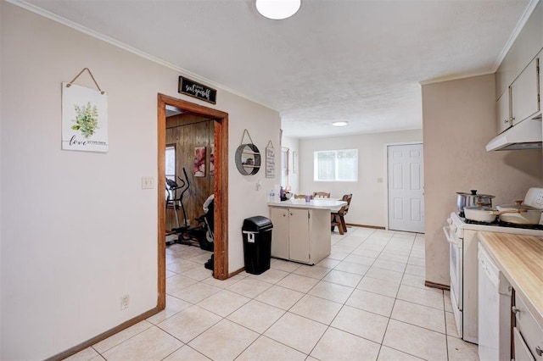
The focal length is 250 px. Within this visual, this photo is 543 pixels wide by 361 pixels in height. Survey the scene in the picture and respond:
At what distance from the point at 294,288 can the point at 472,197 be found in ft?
6.63

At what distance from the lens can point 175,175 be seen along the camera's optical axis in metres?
5.25

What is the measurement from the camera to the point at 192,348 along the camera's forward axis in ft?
6.24

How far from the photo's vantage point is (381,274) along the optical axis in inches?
131

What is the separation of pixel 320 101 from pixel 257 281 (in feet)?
8.78

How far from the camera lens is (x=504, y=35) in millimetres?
1955

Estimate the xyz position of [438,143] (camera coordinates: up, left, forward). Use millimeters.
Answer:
(421, -1903, 2844)

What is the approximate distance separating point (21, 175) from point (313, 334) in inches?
94.1

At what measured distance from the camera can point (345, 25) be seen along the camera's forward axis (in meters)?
1.82

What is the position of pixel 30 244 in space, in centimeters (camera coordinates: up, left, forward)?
(-42, 158, 163)

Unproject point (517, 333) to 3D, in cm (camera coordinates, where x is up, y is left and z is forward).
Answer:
(-70, -113, 114)

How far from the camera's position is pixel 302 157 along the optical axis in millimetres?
7207

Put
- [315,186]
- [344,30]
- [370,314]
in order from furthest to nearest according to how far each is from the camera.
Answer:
[315,186] → [370,314] → [344,30]

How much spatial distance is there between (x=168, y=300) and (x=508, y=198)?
3674 millimetres

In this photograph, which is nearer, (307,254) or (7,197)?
(7,197)

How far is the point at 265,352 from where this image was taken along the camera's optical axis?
6.06 ft

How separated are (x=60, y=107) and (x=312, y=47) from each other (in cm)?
198

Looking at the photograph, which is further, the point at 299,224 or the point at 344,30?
the point at 299,224

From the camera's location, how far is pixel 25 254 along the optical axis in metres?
1.61

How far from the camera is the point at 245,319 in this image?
2291 millimetres

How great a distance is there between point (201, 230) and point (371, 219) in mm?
4074

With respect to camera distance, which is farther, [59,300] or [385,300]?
[385,300]

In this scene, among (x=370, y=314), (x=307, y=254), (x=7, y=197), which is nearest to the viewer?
(x=7, y=197)
